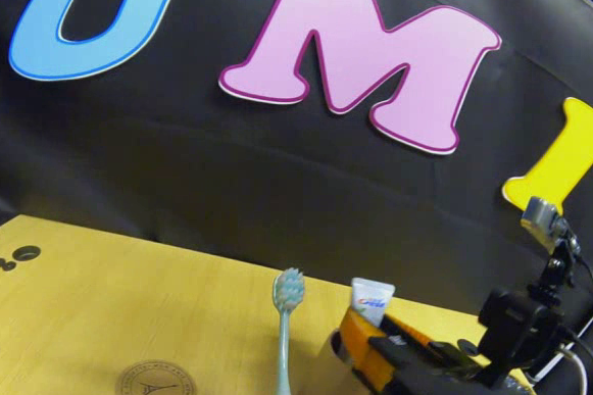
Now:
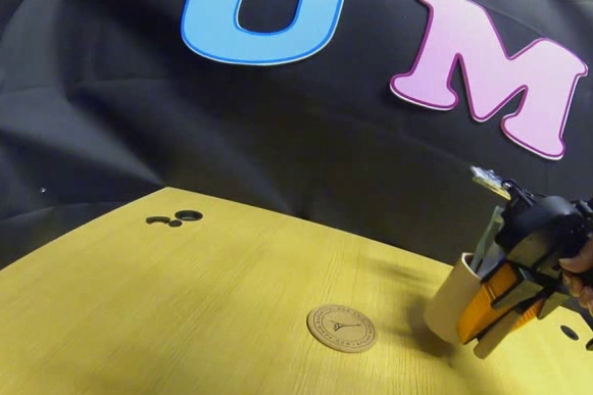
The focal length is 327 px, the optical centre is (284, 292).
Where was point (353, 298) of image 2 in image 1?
[178, 349]
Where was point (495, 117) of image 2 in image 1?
[361, 107]
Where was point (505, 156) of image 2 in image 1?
[377, 155]
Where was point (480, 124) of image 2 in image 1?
[340, 117]
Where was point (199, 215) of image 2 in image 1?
[37, 252]
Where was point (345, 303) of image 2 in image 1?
[166, 357]
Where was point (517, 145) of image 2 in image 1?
[393, 140]
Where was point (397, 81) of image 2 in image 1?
[229, 74]
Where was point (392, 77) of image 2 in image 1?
[223, 70]
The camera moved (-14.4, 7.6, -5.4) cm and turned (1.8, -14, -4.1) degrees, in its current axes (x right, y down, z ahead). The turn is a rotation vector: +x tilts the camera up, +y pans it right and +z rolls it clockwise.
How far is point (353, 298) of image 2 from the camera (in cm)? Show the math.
Match in image 1: (178, 349)
Lens distortion: too large to triangulate
Depth by eye ≈ 46.5 cm
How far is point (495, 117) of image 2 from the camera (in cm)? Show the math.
Match in image 1: (361, 107)
Lens distortion: too large to triangulate
Depth by eye ≈ 41.8 cm
